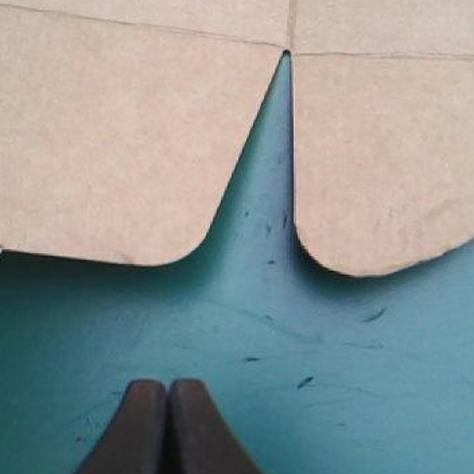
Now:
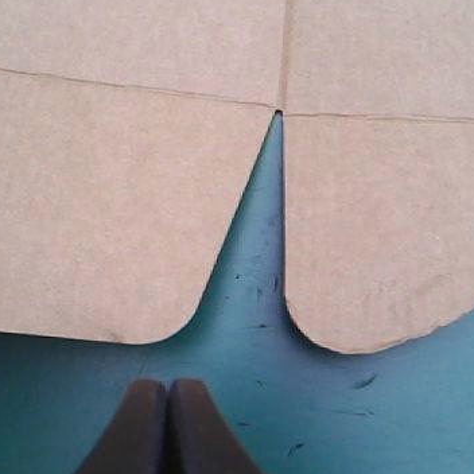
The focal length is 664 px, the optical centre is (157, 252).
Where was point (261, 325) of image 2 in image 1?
[270, 261]
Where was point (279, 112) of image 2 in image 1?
[287, 52]
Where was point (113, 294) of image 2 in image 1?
[124, 216]
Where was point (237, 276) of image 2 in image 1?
[246, 213]
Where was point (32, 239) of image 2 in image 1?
[44, 163]
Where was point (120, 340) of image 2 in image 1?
[131, 260]
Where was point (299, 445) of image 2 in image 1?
[309, 378]
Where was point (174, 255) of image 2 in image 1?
[184, 181]
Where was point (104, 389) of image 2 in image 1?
[113, 323]
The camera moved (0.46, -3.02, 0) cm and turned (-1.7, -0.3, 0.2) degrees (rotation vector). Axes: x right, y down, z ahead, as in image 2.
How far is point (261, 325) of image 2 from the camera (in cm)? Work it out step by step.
Match in image 1: (270, 261)
Lens distortion: small
With the camera's turn undone = (270, 261) rotated by (1.7, 0.3, -0.2) degrees = (274, 241)
Parallax in y = 241 - 325 = -84 px
Pixels from centre = 241 - 252 = -11 px
Depth = (focal length * move down - pixels from centre * move ahead) / parallax = (664 * (-3.02) - (-11) * 0) / (-84) = (-2005.28 - 0) / (-84) = -2005.28 / (-84) = 23.9 cm
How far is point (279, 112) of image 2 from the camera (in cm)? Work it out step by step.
Match in image 1: (287, 52)
Lens distortion: small
With the camera's turn undone = (287, 52) rotated by (1.7, 0.3, -0.2) degrees = (291, 30)
Parallax in y = 30 - 112 = -82 px
Pixels from centre = 30 - 252 = -222 px
Depth = (focal length * move down - pixels from centre * move ahead) / parallax = (664 * (-3.02) - (-222) * 0) / (-82) = (-2005.28 - 0) / (-82) = -2005.28 / (-82) = 24.5 cm
